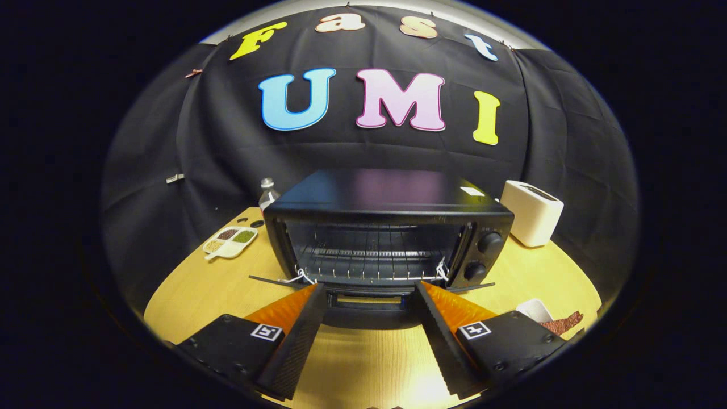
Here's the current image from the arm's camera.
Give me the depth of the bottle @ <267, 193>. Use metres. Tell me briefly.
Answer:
Measured from the camera, the bottle @ <267, 193> is 0.360 metres away.
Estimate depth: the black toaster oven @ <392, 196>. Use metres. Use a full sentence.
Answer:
The distance from the camera to the black toaster oven @ <392, 196> is 0.250 metres.
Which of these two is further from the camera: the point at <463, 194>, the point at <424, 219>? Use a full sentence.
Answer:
Checking the point at <463, 194> against the point at <424, 219>, the farther from the camera turns out to be the point at <463, 194>.
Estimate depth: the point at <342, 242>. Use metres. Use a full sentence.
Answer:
The camera sees the point at <342, 242> at a depth of 0.369 metres.
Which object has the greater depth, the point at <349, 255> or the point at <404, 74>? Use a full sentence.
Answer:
Measured from the camera, the farther of the point at <349, 255> and the point at <404, 74> is the point at <404, 74>.
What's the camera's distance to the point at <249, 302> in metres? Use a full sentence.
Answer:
In camera coordinates, the point at <249, 302> has a depth of 0.258 metres.
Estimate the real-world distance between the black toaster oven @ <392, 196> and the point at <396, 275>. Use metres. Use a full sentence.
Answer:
As the crow flies, the black toaster oven @ <392, 196> to the point at <396, 275> is 0.172 metres.
